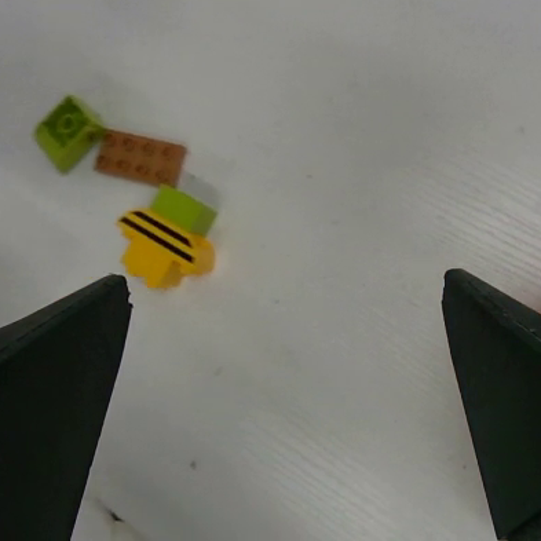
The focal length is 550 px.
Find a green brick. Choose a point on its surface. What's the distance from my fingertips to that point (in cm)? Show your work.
Where the fingertips would meet: at (285, 285), depth ≈ 14.9 cm
Green brick: at (68, 134), depth ≈ 38.3 cm
Forward = object depth − fingertip depth = 38.3 − 14.9 = 23.4 cm
Right of the fingertips ≈ -16.2 cm
Down from the fingertips ≈ -7.6 cm
Straight-line distance = √(forward² + right² + down²) = √(23.4² + (-16.2)² + (-7.6)²) = 29.5 cm
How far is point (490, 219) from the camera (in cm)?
33.2
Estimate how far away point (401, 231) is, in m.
0.342
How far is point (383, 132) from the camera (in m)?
0.355
